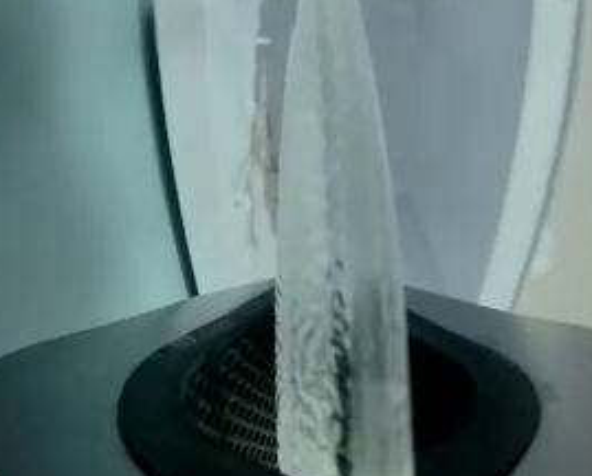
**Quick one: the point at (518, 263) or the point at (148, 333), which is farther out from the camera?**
The point at (518, 263) is further away.

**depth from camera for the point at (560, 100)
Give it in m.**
Somewhere near 0.139 m.

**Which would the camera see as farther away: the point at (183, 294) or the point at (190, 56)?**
The point at (183, 294), by depth.

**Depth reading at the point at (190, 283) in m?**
0.262 m, roughly.

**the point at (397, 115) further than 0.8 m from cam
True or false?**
false

